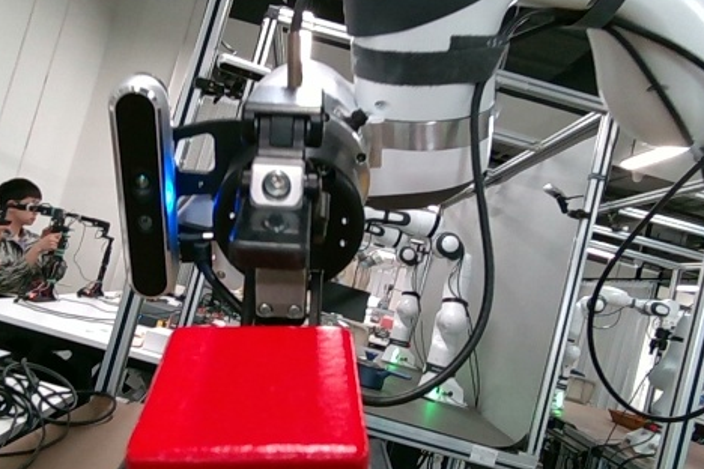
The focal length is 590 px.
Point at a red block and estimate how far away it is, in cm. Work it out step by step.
Position in the image: (248, 448)
Edge pixels: (128, 464), (366, 464)
Size in pixels = 366 − 128 = 238 px
Actual size ≈ 4.7 cm
Distance = focal length × actual size ÷ size in pixels = 590 × 4.7 ÷ 238 = 11.7 cm
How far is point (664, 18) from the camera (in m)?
0.35
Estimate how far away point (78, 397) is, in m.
1.17
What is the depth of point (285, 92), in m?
0.29
